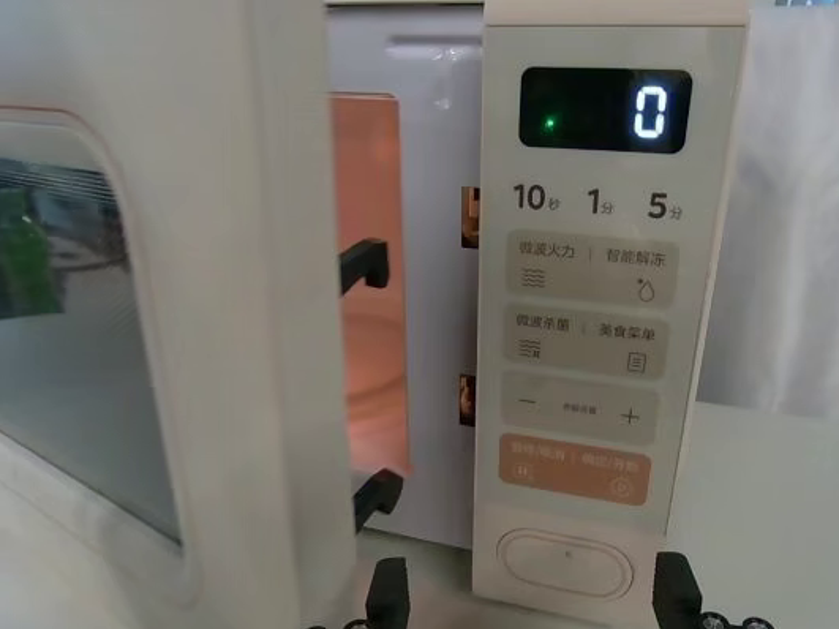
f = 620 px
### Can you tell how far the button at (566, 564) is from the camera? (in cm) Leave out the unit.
26.1

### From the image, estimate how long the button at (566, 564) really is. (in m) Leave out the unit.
0.057

